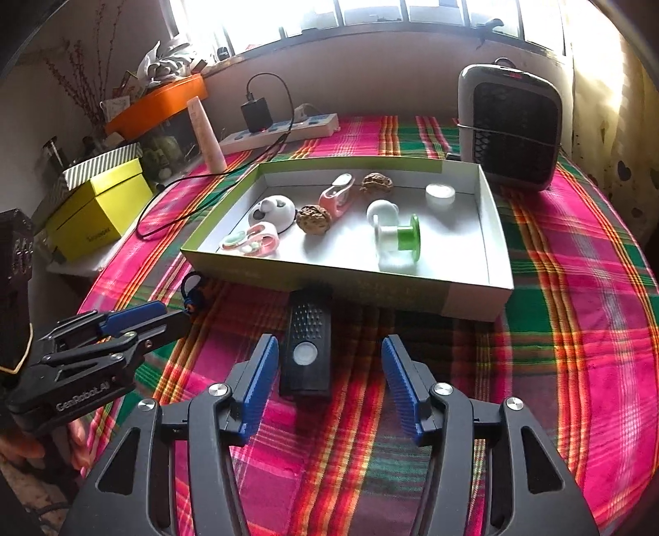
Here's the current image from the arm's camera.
Depth estimate for the black rectangular remote near column 307, row 348, please. No need to be exact. Spell it out. Answer: Thirteen centimetres.
Before the grasp: does the black rectangular remote near column 307, row 348 fit within a 1 centimetre grip aperture? Return a boolean. Answer: False
